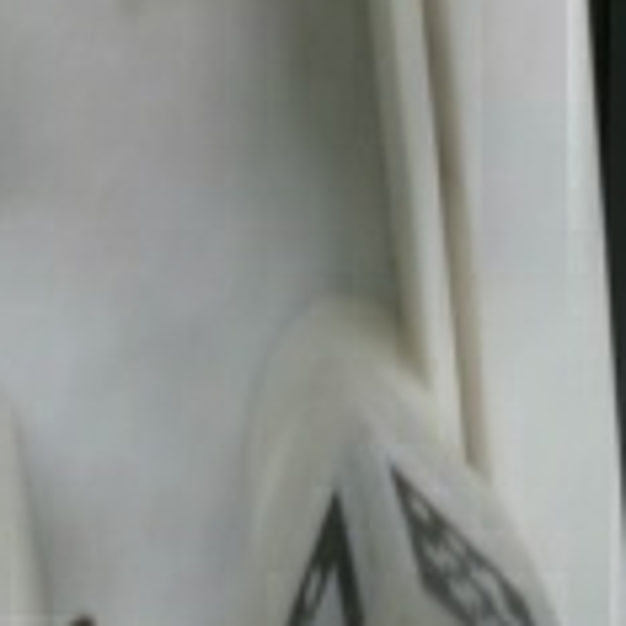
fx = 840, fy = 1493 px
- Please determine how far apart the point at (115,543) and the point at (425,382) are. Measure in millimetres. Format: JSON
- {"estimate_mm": 57}
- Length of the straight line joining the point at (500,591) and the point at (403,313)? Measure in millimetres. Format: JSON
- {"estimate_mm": 53}
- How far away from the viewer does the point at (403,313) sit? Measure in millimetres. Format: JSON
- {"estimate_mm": 144}
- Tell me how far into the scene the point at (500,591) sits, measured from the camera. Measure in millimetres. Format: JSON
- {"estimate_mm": 95}
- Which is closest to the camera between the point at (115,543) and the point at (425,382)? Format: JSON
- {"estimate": "point at (425,382)"}
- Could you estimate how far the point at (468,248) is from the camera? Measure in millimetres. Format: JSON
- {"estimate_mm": 121}
